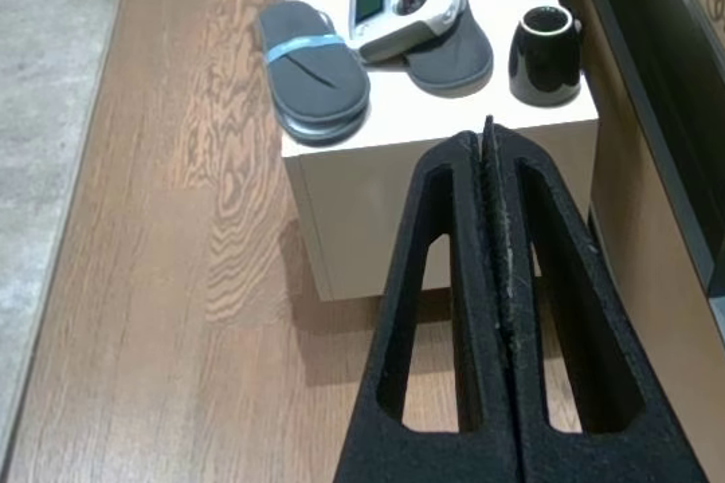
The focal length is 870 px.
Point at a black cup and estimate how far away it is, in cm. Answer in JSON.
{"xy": [549, 31], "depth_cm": 103.3}
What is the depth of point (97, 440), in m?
1.234
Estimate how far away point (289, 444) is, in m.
1.205
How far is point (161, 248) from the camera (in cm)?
146.9
